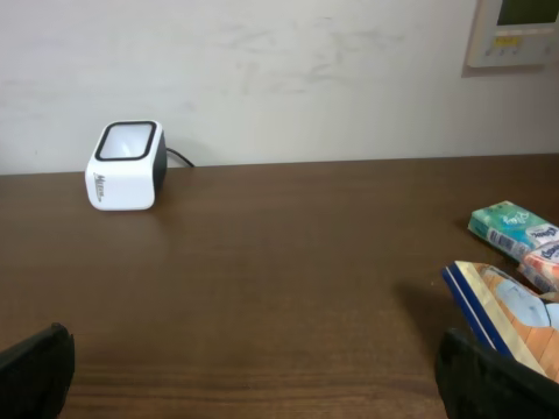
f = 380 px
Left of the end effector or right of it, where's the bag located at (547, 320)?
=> right
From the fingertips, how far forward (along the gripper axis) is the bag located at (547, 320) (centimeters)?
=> 10.5
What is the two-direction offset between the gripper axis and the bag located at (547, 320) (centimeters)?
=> 17.5 to the right, 8.2 down
